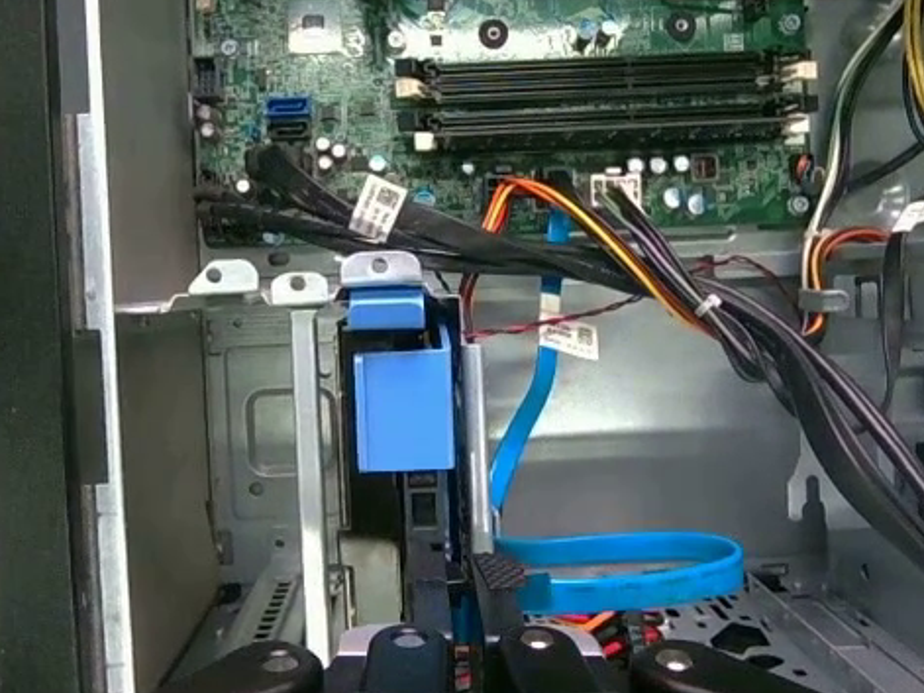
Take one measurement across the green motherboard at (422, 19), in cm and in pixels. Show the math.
Actual span ≈ 24.4 cm
Edges: (195, 19), (805, 19)
Apparent span = 805 − 195 = 610 px
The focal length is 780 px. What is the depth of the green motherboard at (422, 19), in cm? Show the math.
Distance = focal length × actual span / apparent span = 780 × 24.4 / 610 = 31.2 cm
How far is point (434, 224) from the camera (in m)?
0.242
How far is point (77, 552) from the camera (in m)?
0.157
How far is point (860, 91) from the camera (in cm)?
31.7
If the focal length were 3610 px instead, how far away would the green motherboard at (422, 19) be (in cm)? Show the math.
Distance = focal length × actual span / apparent span = 3610 × 24.4 / 610 = 144.4 cm
